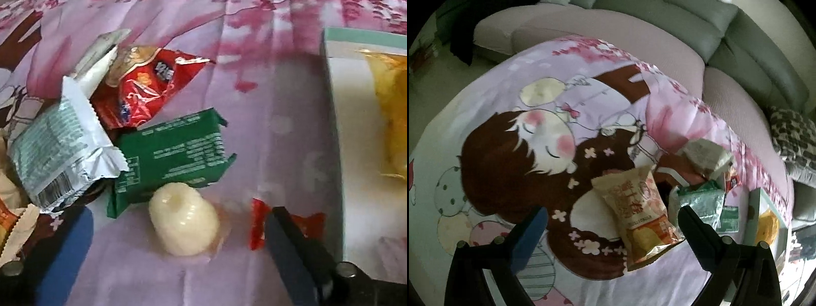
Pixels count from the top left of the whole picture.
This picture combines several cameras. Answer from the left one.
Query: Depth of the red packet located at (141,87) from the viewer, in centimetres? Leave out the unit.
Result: 19.3
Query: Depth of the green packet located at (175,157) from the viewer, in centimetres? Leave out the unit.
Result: 17.2
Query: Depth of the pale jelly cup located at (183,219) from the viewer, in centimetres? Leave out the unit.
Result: 14.3
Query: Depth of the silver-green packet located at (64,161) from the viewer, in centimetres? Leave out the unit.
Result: 16.2
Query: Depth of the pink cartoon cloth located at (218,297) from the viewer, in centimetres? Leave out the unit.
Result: 14.2
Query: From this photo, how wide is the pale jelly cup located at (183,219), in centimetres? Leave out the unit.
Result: 3.4
